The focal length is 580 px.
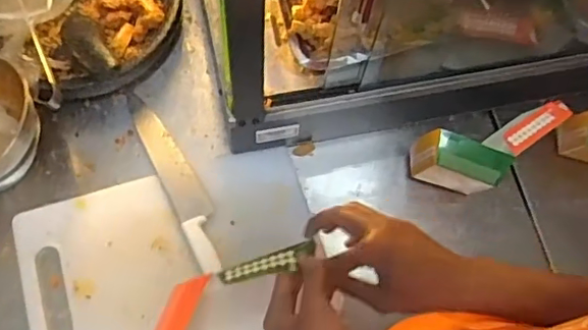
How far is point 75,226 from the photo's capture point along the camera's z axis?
795 mm

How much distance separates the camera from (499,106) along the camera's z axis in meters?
0.88

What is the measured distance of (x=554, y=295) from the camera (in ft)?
1.67

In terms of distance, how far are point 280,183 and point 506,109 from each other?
1.194ft

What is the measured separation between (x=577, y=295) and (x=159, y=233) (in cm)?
52.4

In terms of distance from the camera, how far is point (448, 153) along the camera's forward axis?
2.482ft

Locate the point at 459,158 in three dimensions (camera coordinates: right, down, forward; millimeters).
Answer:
(215, -9, 756)

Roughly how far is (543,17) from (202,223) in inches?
22.25

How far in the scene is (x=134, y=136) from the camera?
0.86 meters

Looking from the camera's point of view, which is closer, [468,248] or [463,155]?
[463,155]

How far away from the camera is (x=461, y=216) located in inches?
33.20

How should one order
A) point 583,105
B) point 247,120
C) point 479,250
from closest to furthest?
point 247,120 → point 479,250 → point 583,105

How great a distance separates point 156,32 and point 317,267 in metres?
0.50

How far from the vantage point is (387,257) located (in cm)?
52.3

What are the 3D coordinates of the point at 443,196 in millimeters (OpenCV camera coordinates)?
(220, 46, 852)

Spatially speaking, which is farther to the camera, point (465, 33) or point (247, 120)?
point (465, 33)

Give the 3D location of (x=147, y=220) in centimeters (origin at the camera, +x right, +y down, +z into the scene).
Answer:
(-20.4, 7.7, 80.3)

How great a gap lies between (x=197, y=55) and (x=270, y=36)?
0.18 meters

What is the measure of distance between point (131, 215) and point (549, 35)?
2.152 feet

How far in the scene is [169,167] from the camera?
2.741ft

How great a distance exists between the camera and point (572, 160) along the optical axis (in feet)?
2.89

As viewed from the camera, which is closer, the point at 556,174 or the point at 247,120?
the point at 247,120

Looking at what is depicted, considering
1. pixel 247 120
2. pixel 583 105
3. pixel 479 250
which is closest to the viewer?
pixel 247 120
